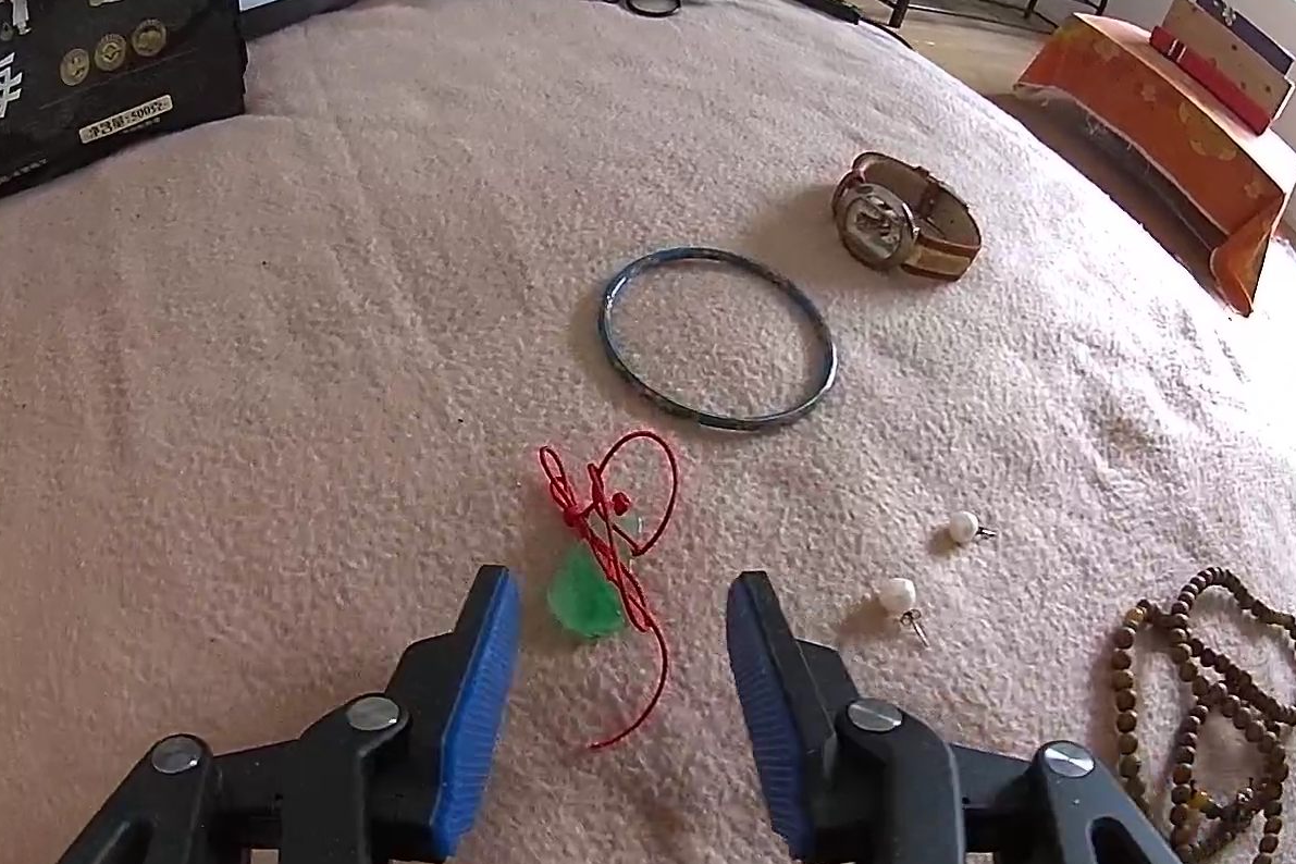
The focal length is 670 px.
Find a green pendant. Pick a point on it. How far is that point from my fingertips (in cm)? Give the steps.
Where the fingertips would meet: pixel (615, 592), depth ≈ 13.1 cm
Green pendant: pixel (580, 596), depth ≈ 14.1 cm
Forward = object depth − fingertip depth = 14.1 − 13.1 = 1.0 cm
Right of the fingertips ≈ -0.8 cm
Down from the fingertips ≈ 0.4 cm
Total distance = √(forward² + right² + down²) = √(1.0² + (-0.8)² + 0.4²) = 1.3 cm
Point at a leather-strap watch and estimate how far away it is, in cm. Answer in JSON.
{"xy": [900, 219], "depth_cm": 21.5}
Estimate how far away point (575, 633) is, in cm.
13.7
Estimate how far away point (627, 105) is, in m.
0.277
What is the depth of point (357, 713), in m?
0.077
